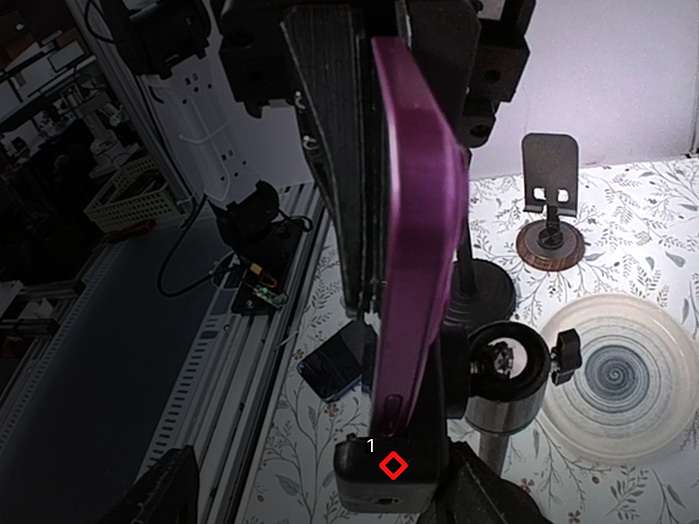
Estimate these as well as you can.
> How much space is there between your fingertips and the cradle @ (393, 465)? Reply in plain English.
Around 2.4 cm, I'd say.
